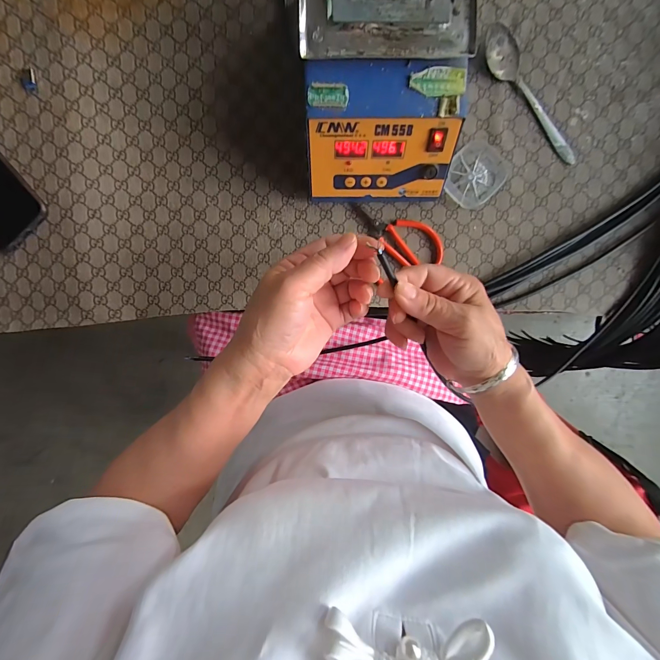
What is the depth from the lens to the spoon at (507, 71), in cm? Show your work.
Opposite edges: (493, 23), (566, 164)
Physical span across the line of sight ≈ 16.8 cm
Span in pixels = √((566 − 493)² + (164 − 23)²) = 159 px
Focal length ≈ 340 px
Distance = focal length × physical span ÷ span in pixels = 340 × 16.8 ÷ 159 = 35.9 cm
